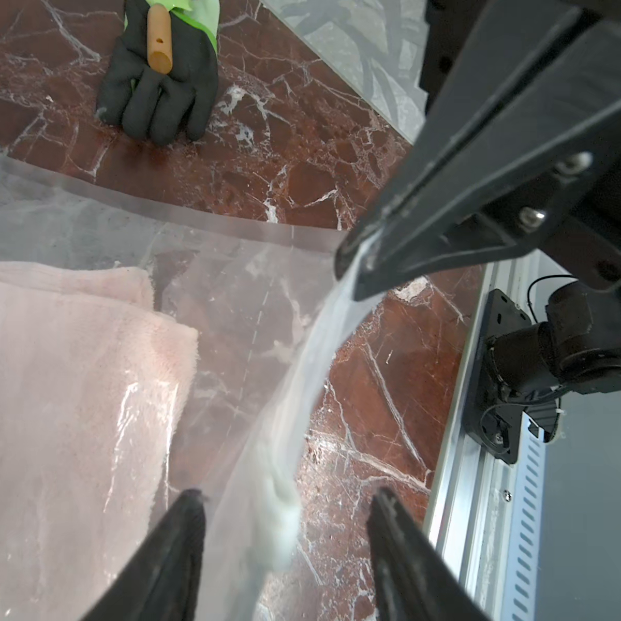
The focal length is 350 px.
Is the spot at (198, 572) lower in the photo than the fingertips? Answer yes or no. Yes.
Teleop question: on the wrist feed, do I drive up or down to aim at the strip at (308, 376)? Up.
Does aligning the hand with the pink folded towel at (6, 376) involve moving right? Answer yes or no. No.
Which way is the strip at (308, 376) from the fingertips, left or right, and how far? 0.6 cm right.
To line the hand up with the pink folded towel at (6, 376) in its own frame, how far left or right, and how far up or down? 14.3 cm left, then 2.1 cm down.
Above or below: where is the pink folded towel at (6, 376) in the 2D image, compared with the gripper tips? Above.
